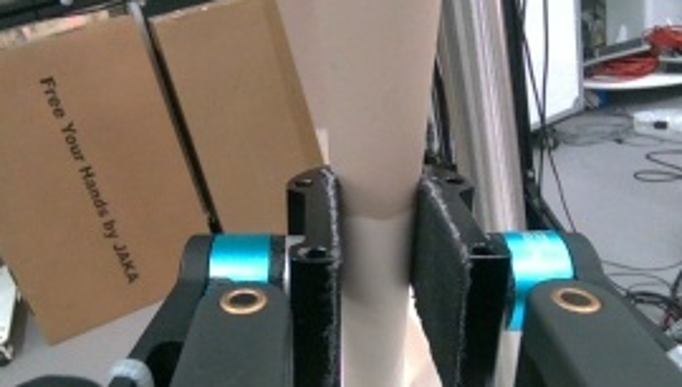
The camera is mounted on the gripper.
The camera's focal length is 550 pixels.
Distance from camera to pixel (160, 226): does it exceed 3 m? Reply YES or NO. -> NO.
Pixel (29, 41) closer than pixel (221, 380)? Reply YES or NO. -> NO.
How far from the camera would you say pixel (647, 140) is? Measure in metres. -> About 2.18 m.
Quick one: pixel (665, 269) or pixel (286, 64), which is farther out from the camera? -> Pixel (286, 64).
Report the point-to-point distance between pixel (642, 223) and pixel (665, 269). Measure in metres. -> About 0.23 m.
